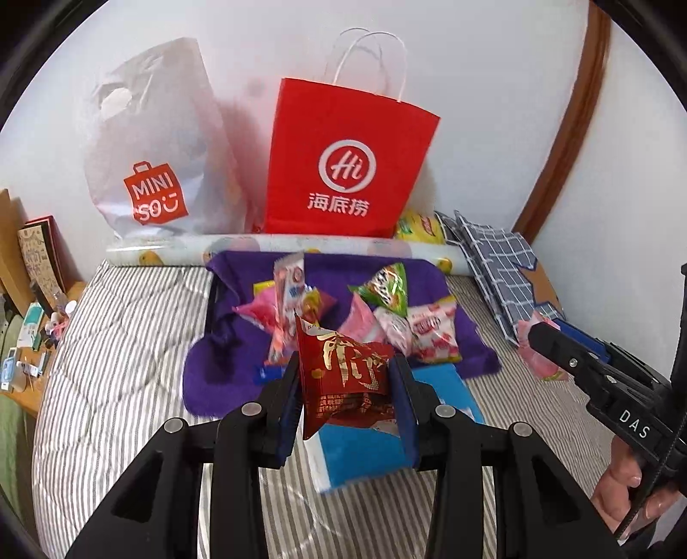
What's the camera depth reading for point column 155, row 291?
293 millimeters.
Need depth of point column 314, row 127 from the camera.
306 millimeters.
At what distance from the camera does point column 154, row 241 appear?
300 millimeters.
the depth at point column 289, row 94?
263 millimeters.
Is point column 284, row 282 more distant from the camera than 400 millimeters? Reply YES or NO.
NO.
Which is more close to camera, point column 170, row 140 or point column 193, row 265?
Point column 170, row 140.
How far are point column 284, row 282 and point column 170, row 140 from each other?
241 millimeters.
distance from point column 155, row 291 to point column 193, row 265?
74 millimeters.
